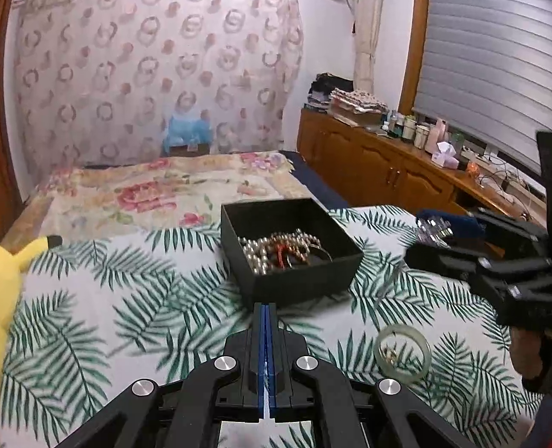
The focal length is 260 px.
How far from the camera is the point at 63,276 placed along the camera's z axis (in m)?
0.24

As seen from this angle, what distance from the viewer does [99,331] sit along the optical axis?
0.20m

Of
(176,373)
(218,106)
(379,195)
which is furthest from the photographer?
(218,106)

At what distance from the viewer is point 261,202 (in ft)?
1.09

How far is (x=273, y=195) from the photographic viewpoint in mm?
1137

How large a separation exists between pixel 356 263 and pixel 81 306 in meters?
0.31

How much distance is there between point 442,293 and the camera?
12.60 inches

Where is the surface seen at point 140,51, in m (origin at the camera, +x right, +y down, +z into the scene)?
(-0.952, -1.280, 1.415)

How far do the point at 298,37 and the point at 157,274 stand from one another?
226.3 cm

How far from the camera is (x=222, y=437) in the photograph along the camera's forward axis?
0.482 feet

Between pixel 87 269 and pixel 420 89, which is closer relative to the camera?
pixel 87 269

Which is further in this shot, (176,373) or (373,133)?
(373,133)

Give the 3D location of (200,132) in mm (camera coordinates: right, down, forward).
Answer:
(-578, -720, 1897)

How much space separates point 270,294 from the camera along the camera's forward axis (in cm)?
24.7

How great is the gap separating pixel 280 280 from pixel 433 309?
221mm

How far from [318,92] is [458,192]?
4.761 ft

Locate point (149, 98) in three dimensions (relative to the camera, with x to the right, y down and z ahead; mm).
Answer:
(-929, -965, 1644)

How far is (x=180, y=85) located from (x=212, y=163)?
0.91 m

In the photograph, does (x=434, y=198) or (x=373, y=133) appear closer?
(x=434, y=198)

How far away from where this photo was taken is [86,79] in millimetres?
1319

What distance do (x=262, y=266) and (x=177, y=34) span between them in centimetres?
200.0

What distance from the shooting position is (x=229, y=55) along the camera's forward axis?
5.639ft

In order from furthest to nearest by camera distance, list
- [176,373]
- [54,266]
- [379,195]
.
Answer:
1. [379,195]
2. [54,266]
3. [176,373]
